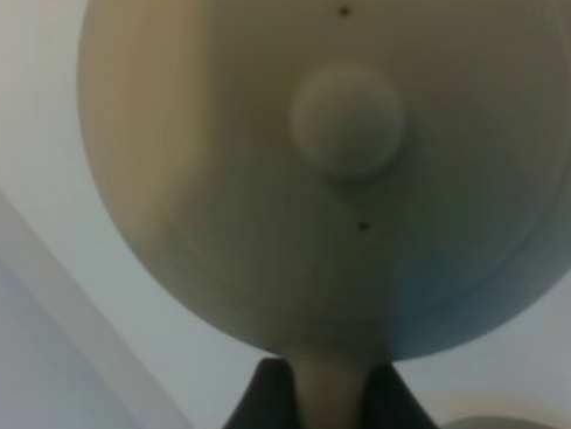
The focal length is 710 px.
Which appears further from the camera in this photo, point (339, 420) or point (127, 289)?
point (127, 289)

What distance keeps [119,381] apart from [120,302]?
0.192 feet

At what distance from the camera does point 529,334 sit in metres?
0.249

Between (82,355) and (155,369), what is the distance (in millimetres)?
43

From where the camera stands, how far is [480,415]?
27.6 centimetres

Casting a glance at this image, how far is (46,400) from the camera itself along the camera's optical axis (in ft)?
1.241

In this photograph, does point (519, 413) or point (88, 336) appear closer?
point (519, 413)

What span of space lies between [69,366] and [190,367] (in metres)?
0.071

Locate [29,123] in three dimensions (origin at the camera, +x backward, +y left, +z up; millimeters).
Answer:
(-319, 113, 40)

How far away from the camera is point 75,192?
1.081 ft

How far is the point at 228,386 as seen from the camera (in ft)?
1.165

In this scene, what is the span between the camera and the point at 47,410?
1.241 ft

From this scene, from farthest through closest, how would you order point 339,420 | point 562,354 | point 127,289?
point 127,289
point 562,354
point 339,420

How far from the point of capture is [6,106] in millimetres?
321

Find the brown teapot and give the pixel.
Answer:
(357, 133)

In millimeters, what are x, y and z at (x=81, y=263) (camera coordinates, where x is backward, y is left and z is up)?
(-355, 101, -24)

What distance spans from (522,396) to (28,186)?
0.782ft

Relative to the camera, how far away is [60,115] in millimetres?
310
